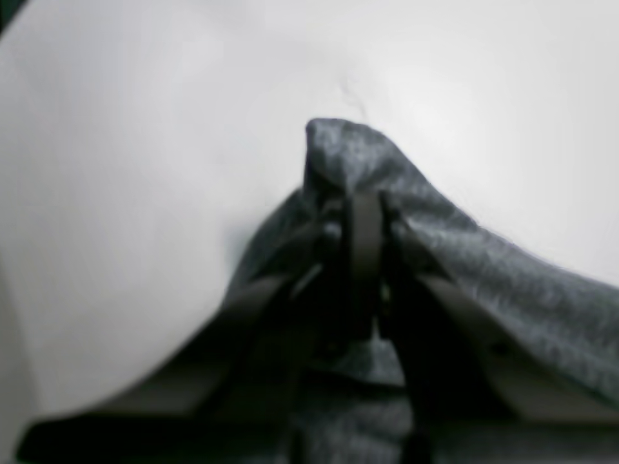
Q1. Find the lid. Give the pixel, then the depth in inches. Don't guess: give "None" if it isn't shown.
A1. None

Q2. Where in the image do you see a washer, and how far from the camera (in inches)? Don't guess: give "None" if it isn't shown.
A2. None

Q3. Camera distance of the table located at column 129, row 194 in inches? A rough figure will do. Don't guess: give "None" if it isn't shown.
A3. The distance between the lens and the table located at column 129, row 194 is 7 inches.

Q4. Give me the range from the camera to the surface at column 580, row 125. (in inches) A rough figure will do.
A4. In this image, the depth of the surface at column 580, row 125 is roughly 9 inches.

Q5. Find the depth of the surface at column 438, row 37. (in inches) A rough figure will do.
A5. Seen from the camera, the surface at column 438, row 37 lies at a depth of 9 inches.

